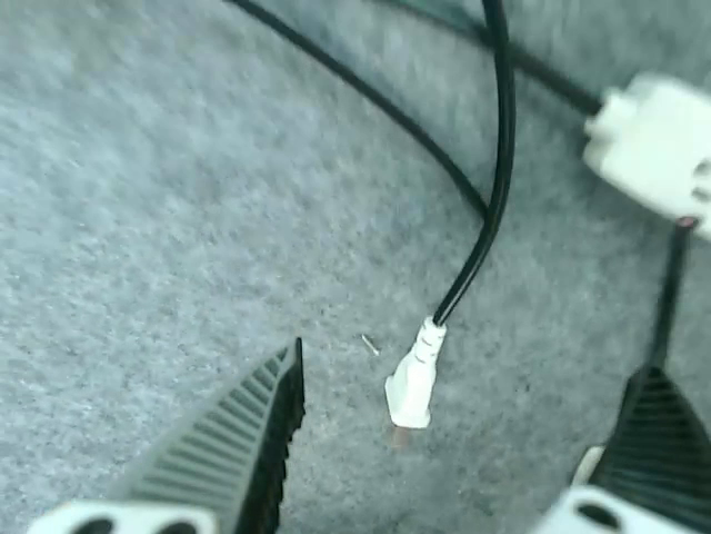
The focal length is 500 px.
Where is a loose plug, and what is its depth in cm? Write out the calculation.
Pixel: (411, 384)
Endpoints: (396, 368), (436, 375)
Size in pixels = sqrt((436 - 396)^2 + (375 - 368)^2) = 41 px
Physical size ≈ 1.5 cm
Distance from the camera = focal length * physical size / size in pixels = 500 * 1.5 / 41 = 18.3 cm
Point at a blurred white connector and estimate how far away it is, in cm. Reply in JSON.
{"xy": [661, 151], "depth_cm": 13.5}
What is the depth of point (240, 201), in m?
0.16
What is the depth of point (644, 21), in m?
0.14
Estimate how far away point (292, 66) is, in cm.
14.2
